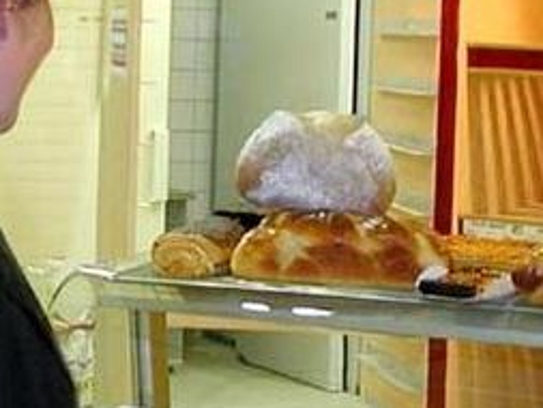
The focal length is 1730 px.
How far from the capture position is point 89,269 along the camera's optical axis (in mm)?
1789

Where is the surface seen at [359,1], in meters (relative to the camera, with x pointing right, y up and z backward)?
(0.35, 0.80, -6.88)

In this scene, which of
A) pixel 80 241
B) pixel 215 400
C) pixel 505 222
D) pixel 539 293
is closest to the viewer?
pixel 539 293

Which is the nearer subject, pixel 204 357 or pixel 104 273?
pixel 104 273

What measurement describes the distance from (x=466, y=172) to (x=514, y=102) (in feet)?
0.89

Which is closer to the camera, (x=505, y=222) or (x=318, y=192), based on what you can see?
(x=318, y=192)

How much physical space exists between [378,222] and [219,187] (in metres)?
5.89

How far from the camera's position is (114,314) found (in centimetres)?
219

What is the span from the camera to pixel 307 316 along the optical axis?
5.39 ft

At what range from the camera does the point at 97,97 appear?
4.99 m

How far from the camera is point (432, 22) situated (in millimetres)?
4247

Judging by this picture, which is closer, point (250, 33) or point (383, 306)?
point (383, 306)

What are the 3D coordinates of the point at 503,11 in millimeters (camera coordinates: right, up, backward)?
(581, 482, -4369)

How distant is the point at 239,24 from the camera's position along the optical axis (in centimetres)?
750

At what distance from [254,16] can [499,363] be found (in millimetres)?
5519

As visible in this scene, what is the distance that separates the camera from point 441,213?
4.23 meters

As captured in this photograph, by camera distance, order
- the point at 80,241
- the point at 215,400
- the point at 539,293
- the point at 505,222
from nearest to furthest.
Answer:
the point at 539,293 → the point at 505,222 → the point at 80,241 → the point at 215,400

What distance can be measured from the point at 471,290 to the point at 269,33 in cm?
569

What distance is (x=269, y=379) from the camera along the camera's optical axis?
7.34m

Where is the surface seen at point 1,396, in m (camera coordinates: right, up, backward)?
(-0.18, -0.13, -1.14)

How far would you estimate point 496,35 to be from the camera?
433 centimetres

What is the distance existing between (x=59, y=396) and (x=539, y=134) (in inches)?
139

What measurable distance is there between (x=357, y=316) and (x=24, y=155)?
3.53 m
